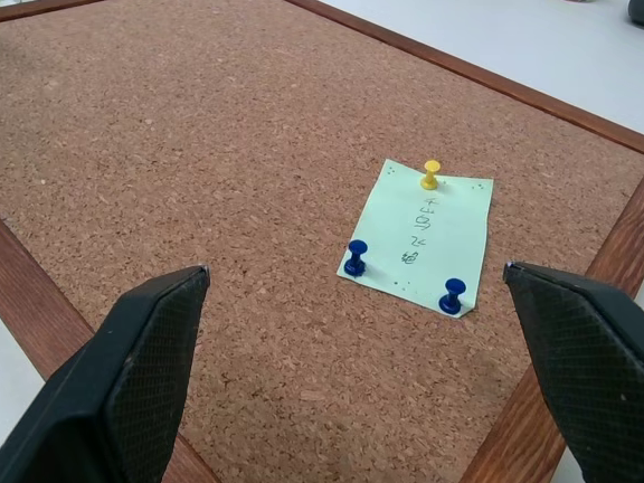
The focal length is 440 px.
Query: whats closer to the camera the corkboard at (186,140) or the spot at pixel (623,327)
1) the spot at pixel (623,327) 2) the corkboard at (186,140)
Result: 1
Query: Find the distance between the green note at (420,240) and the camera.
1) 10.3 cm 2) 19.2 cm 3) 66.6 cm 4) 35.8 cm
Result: 2
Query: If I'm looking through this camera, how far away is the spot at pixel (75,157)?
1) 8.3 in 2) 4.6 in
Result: 1
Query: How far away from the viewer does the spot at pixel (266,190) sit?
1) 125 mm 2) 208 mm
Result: 2
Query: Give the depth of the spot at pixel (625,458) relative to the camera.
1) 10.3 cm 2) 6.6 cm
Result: 2
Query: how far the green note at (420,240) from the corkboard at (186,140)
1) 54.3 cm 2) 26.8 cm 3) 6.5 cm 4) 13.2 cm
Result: 4
